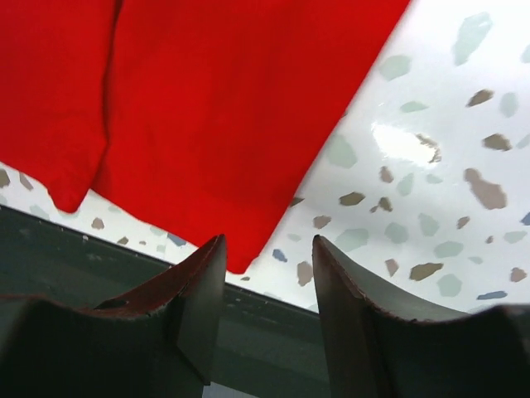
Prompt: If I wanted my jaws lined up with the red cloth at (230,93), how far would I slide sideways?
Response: Left by 20 mm.

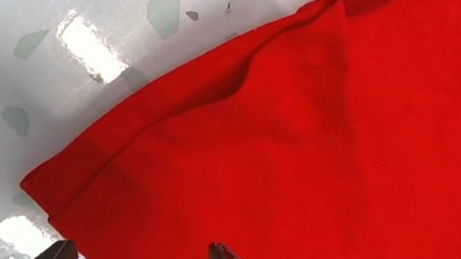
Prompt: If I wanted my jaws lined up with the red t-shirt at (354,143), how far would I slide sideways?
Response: Right by 94 mm.

